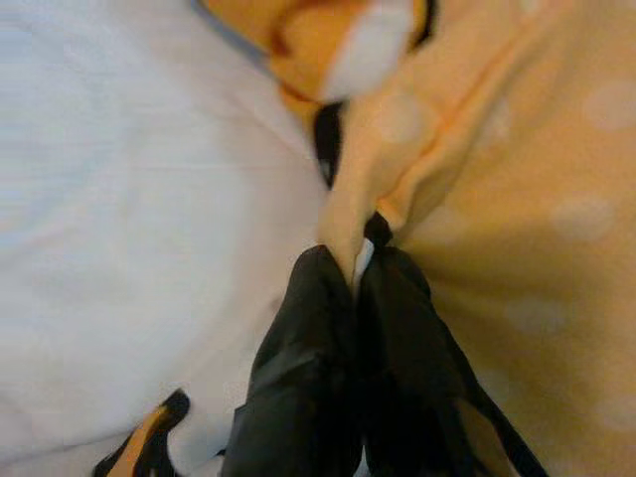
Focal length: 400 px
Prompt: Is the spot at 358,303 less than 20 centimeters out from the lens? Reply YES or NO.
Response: YES

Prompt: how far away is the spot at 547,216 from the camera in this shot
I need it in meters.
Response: 0.088

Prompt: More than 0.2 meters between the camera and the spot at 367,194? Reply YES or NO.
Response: NO

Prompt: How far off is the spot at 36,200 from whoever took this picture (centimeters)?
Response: 12.6

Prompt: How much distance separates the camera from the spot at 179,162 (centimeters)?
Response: 13.6

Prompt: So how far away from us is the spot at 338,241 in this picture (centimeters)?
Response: 8.3

